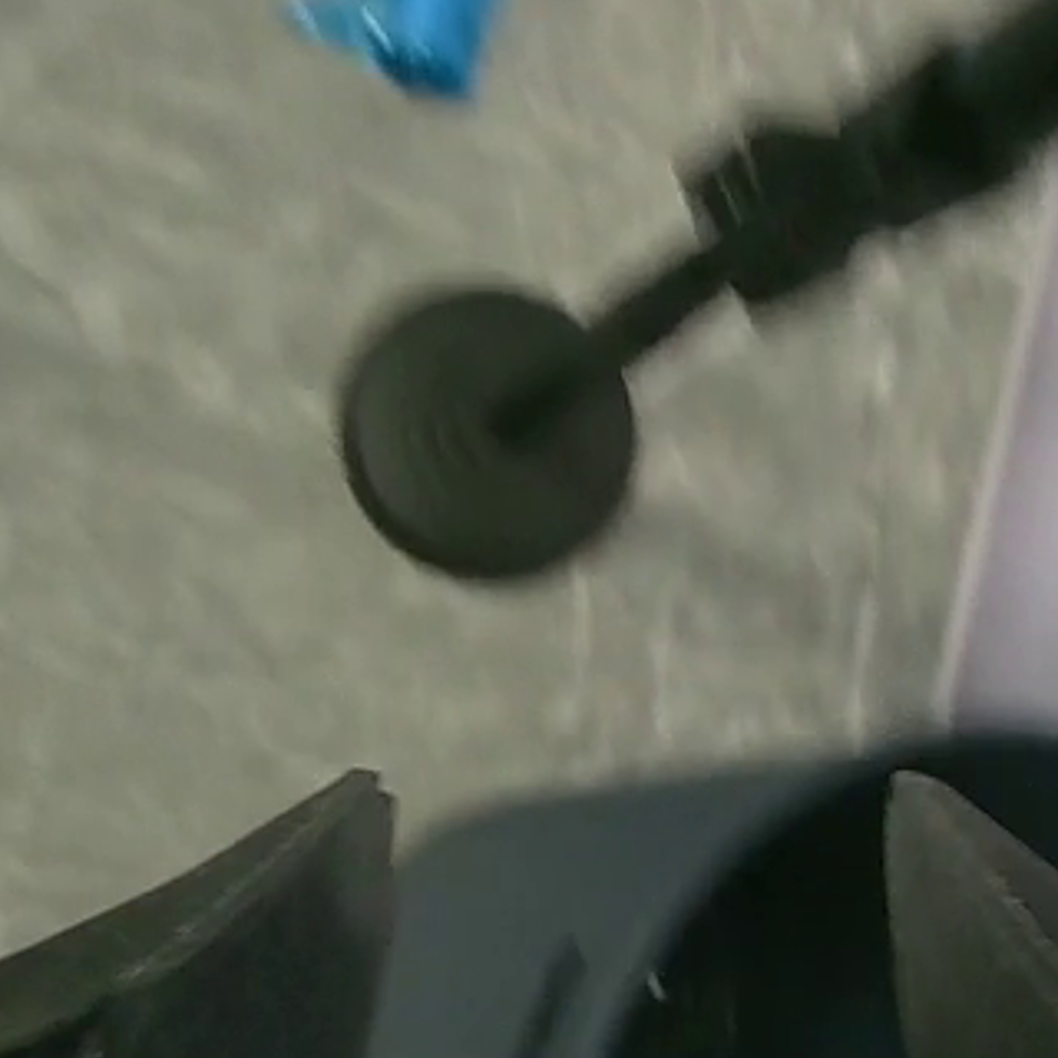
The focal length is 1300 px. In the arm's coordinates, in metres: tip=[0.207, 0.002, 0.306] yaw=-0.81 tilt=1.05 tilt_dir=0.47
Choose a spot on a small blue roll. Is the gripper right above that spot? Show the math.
Small blue roll: pixel (411, 8)
Going straight down, the gripper lands at: (269, 769)
Error right in the image ≈ 0.037 m
Error up in the image ≈ 0.267 m
Image right, in the arm's axes = (cos(yaw), sin(yaw)) = (cos(-0.81), sin(-0.81)) = (0.689, -0.724)
Image up, in the arm's axes = (-sin(yaw), cos(yaw)) = (0.724, 0.689)
Move = error right · image right + error up · image up = 0.037 · (0.689, -0.724) + 0.267 · (0.724, 0.689) = (0.219, 0.157) m
New position = tip + move = (0.207, 0.002) + (0.219, 0.157) = (0.426, 0.159) m
Length of the move = √(0.219² + 0.157²) = 0.269 m
Lined up (within 0.02 m)? 0.269 ≥ 0.02, so no
